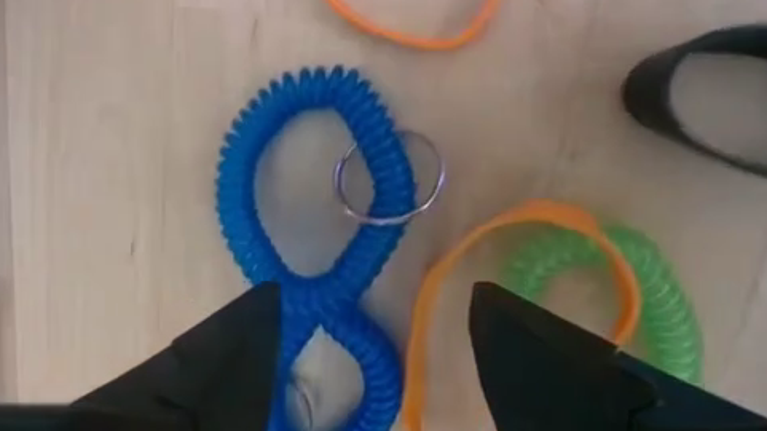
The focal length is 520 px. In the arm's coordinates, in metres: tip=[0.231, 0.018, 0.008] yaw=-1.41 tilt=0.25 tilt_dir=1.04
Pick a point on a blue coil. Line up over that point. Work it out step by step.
Blue coil: pixel (319, 299)
Spot straight below the gripper: (383, 279)
Error right in the picture ≈ -0.015 m
Error up in the picture ≈ -0.005 m
Picture right, in the arm's axes = (cos(yaw), sin(yaw)) = (cos(-1.41), sin(-1.41)) = (0.160, -0.987)
Picture up, in the arm's axes = (-sin(yaw), cos(yaw)) = (0.987, 0.160)
Move = error right × picture right + error up × picture up = -0.015 × (0.160, -0.987) + (-0.005) × (0.987, 0.160) = (-0.007, 0.014) m
Goal = tip + move = (0.231, 0.018) + (-0.007, 0.014) = (0.224, 0.032) m
Distance to move = √((-0.007)² + 0.014²) = 0.016 m
Lined up to begin with (within 0.02 m)? 0.016 < 0.02, so yes
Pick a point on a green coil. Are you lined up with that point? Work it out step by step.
Green coil: pixel (562, 249)
Spot straight below the gripper: (383, 279)
Error right in the picture ≈ 0.041 m
Error up in the picture ≈ 0.011 m
Picture right, in the arm's axes = (cos(yaw), sin(yaw)) = (cos(-1.41), sin(-1.41)) = (0.160, -0.987)
Picture up, in the arm's axes = (-sin(yaw), cos(yaw)) = (0.987, 0.160)
Move = error right × picture right + error up × picture up = 0.041 × (0.160, -0.987) + 0.011 × (0.987, 0.160) = (0.017, -0.039) m
Goal = tip + move = (0.231, 0.018) + (0.017, -0.039) = (0.248, -0.021) m
Distance to move = √(0.017² + (-0.039)²) = 0.043 m
Lined up (within 0.02 m)? 0.043 ≥ 0.02, so no
